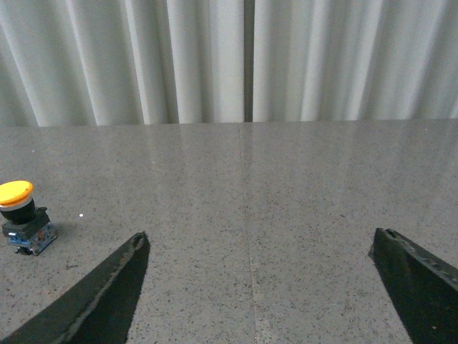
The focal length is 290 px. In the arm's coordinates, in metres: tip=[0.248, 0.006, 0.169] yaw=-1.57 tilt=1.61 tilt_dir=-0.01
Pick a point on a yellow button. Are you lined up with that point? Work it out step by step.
Yellow button: pixel (16, 191)
Where the gripper would land if lowered vertically: below the picture
Error right in the picture ≈ -0.229 m
Error up in the picture ≈ 0.170 m
Picture right, in the arm's axes = (cos(yaw), sin(yaw)) = (cos(-1.57), sin(-1.57)) = (0.001, -1.000)
Picture up, in the arm's axes = (-sin(yaw), cos(yaw)) = (1.000, 0.001)
Move = error right · picture right + error up · picture up = -0.229 · (0.001, -1.000) + 0.170 · (1.000, 0.001) = (0.170, 0.229) m
Goal = tip + move = (0.248, 0.006) + (0.170, 0.229) = (0.418, 0.235) m
Distance to move = √(0.170² + 0.229²) = 0.285 m
Lined up (within 0.02 m)? 0.285 ≥ 0.02, so no
